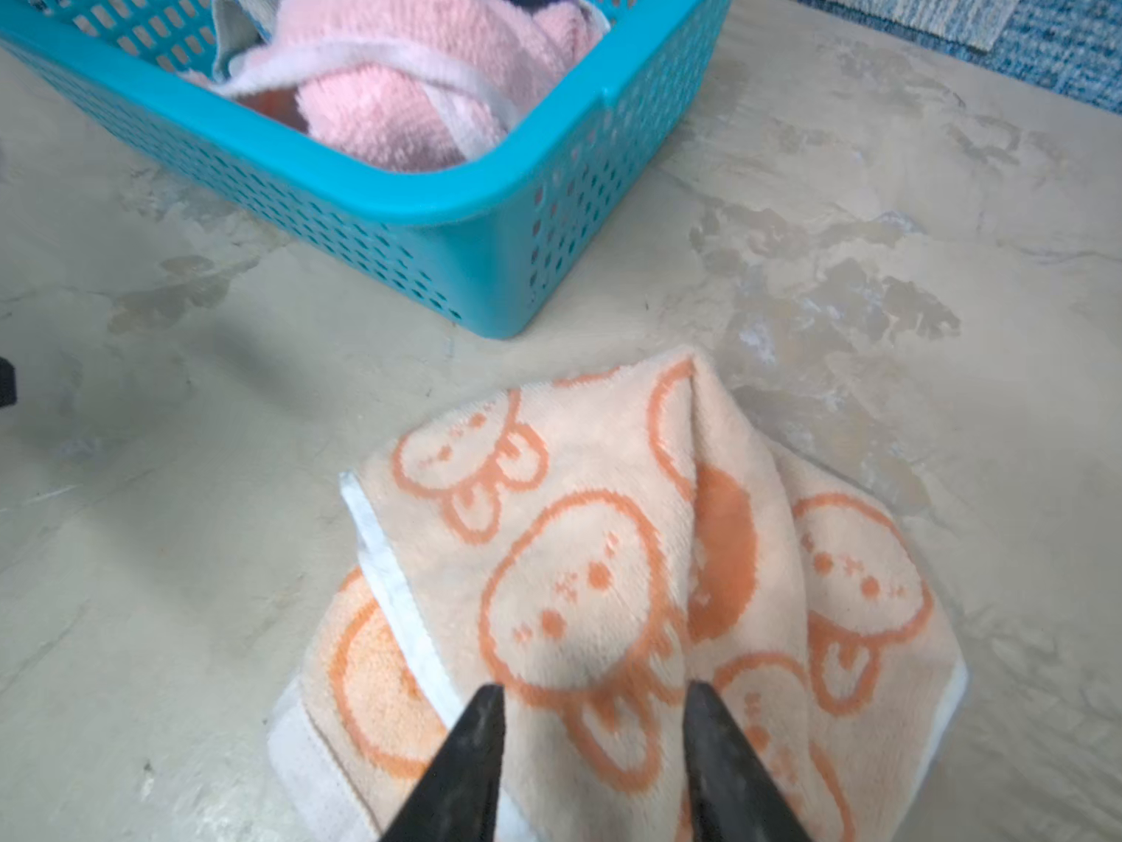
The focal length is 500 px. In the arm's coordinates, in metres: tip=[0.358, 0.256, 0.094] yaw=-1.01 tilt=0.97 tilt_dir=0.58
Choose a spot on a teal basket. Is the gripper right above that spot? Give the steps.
Teal basket: pixel (472, 237)
Going straight down, the gripper lands at: (592, 721)
Offset right in the image: about -0.034 m
Offset up in the image: about 0.117 m
Image right, in the arm's axes = (cos(yaw), sin(yaw)) = (cos(-1.01), sin(-1.01)) = (0.532, -0.847)
Image up, in the arm's axes = (-sin(yaw), cos(yaw)) = (0.847, 0.532)
Move = offset right * image right + offset up * image up = -0.034 * (0.532, -0.847) + 0.117 * (0.847, 0.532) = (0.081, 0.091) m
Target = tip + move = (0.358, 0.256) + (0.081, 0.091) = (0.439, 0.347) m
Length of the move = sqrt(0.081^2 + 0.091^2) = 0.122 m
Lined up (within 0.02 m)? 0.122 >= 0.02, so no
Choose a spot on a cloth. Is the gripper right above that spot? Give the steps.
Cloth: pixel (599, 548)
Going straight down, the gripper lands at: (592, 721)
Offset right in the image: about 0.002 m
Offset up in the image: about 0.035 m
Image right, in the arm's axes = (cos(yaw), sin(yaw)) = (cos(-1.01), sin(-1.01)) = (0.532, -0.847)
Image up, in the arm's axes = (-sin(yaw), cos(yaw)) = (0.847, 0.532)
Move = offset right * image right + offset up * image up = 0.002 * (0.532, -0.847) + 0.035 * (0.847, 0.532) = (0.031, 0.017) m
Target = tip + move = (0.358, 0.256) + (0.031, 0.017) = (0.389, 0.273) m
Length of the move = sqrt(0.031^2 + 0.017^2) = 0.035 m
Lined up (within 0.02 m)? 0.035 >= 0.02, so no
